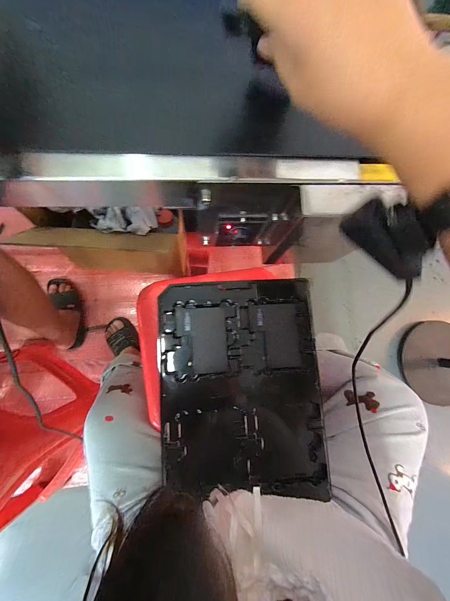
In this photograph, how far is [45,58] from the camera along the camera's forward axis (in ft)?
0.886

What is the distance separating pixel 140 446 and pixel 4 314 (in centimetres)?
45.8

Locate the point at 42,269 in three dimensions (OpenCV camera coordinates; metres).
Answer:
(-0.649, -0.111, 0.891)

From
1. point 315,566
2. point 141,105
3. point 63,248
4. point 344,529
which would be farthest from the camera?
point 63,248

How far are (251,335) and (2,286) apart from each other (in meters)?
0.591

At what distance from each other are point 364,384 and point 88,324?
0.897 metres

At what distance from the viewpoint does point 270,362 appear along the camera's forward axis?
13.63 inches

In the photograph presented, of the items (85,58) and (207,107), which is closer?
(85,58)

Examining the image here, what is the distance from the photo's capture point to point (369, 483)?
38.9cm

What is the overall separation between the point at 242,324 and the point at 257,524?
0.690 feet

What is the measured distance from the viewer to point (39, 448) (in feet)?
1.791

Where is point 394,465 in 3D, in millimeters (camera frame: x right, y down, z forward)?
(281, 273, 415)

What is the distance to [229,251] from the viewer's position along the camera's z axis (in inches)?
38.59

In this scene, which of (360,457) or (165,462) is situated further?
(360,457)

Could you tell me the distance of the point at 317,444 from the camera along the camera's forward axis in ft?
1.097

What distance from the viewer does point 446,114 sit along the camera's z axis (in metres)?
0.132

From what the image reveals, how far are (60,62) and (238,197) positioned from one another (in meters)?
0.254

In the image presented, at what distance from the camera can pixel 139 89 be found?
334 millimetres

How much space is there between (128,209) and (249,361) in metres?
0.497

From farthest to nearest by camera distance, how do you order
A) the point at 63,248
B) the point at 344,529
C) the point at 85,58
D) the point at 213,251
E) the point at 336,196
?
the point at 213,251 → the point at 63,248 → the point at 85,58 → the point at 336,196 → the point at 344,529

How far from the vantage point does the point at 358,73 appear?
0.137 m

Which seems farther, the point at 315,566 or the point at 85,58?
the point at 85,58

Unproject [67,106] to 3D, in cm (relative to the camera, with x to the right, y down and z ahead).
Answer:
(-18.3, -22.5, 29.0)
